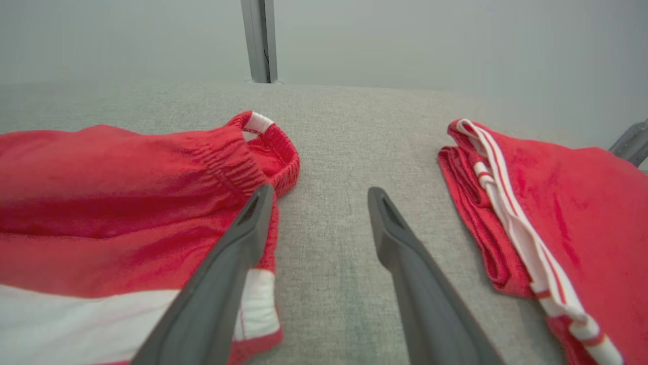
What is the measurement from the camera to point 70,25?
502mm

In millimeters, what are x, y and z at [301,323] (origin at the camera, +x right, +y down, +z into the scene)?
(-10, 66, 114)

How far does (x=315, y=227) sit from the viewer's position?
150mm

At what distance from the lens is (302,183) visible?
6.92 inches

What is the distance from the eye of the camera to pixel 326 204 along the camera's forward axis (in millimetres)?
164

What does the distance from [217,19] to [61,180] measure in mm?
526

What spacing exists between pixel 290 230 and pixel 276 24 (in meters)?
0.518

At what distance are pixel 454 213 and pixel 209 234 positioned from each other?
0.509 feet

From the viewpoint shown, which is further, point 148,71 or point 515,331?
point 148,71

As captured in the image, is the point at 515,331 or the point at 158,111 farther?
the point at 158,111

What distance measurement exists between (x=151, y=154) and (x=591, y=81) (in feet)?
2.916

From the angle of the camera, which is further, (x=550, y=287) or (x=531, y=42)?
(x=531, y=42)

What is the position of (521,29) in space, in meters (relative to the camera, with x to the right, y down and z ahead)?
(0.416, -0.317, 0.502)

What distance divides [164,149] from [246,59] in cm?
51.1

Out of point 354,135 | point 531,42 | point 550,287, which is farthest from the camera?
point 531,42

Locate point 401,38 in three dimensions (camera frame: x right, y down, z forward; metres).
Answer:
(0.168, -0.303, 0.528)

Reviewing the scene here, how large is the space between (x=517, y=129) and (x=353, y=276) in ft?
0.871

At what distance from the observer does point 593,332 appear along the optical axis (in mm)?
92

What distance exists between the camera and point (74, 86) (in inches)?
11.26

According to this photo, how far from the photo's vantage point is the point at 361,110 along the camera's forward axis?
266 millimetres

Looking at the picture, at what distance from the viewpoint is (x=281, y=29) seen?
522 mm

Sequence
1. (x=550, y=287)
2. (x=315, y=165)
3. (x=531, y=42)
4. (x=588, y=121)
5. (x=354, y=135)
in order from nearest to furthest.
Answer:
(x=550, y=287)
(x=315, y=165)
(x=354, y=135)
(x=531, y=42)
(x=588, y=121)

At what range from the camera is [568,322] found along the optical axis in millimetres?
104
